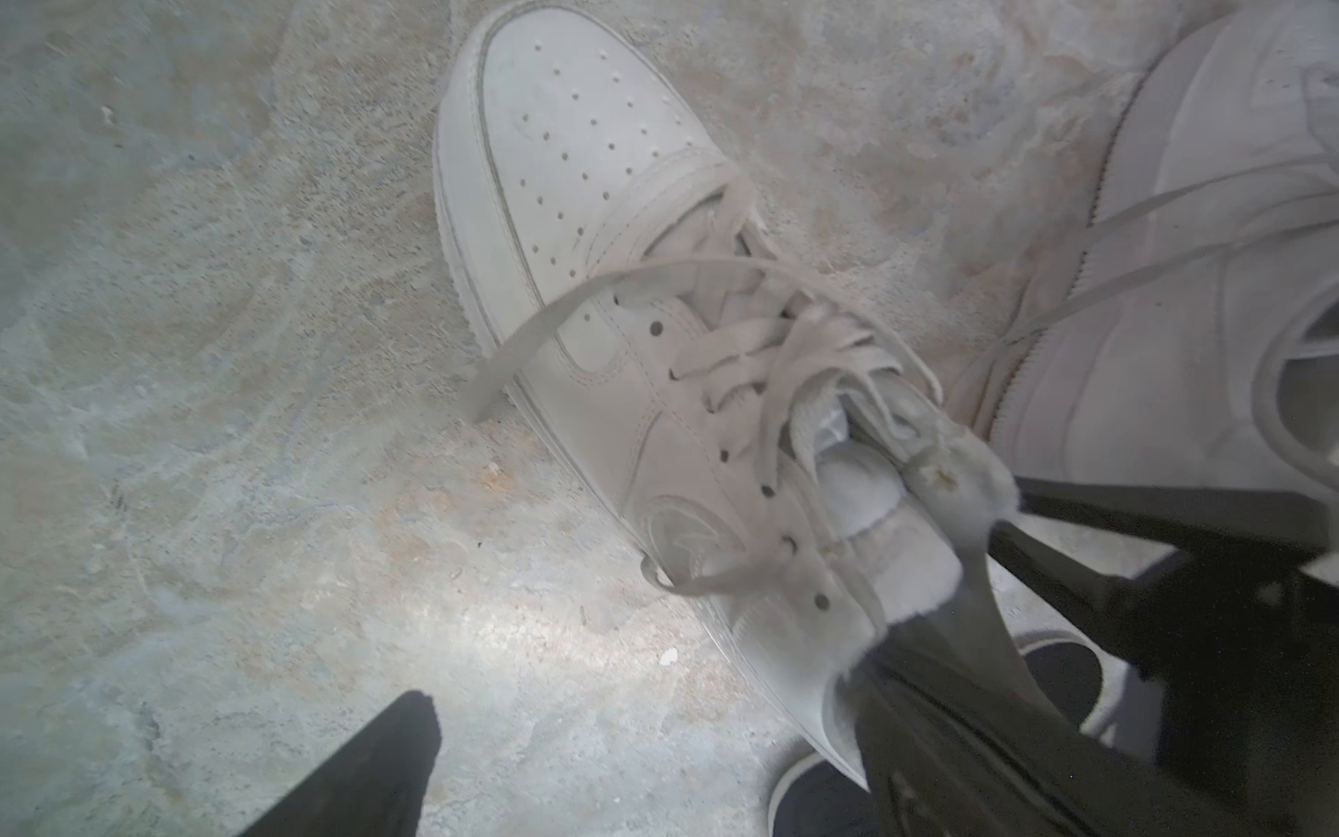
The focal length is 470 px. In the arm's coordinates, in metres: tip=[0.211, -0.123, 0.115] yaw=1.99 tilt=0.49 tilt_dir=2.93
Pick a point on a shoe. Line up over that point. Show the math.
Shoe: pixel (600, 290)
Spot straight below the gripper: (575, 550)
Gap right in the image: about 0.000 m
Gap up in the image: about 0.086 m
Image right, in the arm's axes = (cos(yaw), sin(yaw)) = (cos(1.99), sin(1.99)) = (-0.407, 0.913)
Image up, in the arm's axes = (-sin(yaw), cos(yaw)) = (-0.913, -0.407)
Move = gap right * image right + gap up * image up = 0.000 * (-0.407, 0.913) + 0.086 * (-0.913, -0.407) = (-0.079, -0.035) m
Target = tip + move = (0.211, -0.123) + (-0.079, -0.035) = (0.132, -0.158) m
Length of the move = sqrt((-0.079)^2 + (-0.035)^2) = 0.086 m
Lined up to begin with (within 0.02 m)? 0.086 >= 0.02, so no
